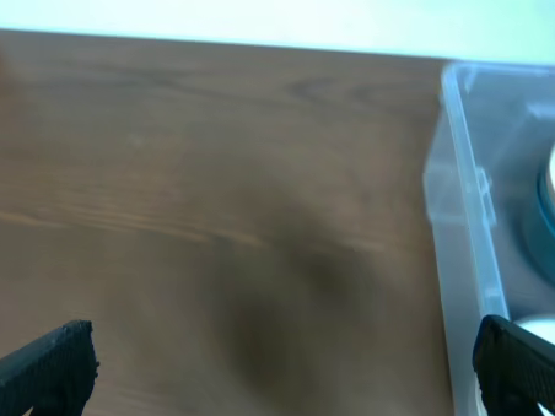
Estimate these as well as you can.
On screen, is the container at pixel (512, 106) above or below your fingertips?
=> above
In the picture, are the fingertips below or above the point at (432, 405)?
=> above
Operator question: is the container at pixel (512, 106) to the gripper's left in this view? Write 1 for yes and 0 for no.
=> 0
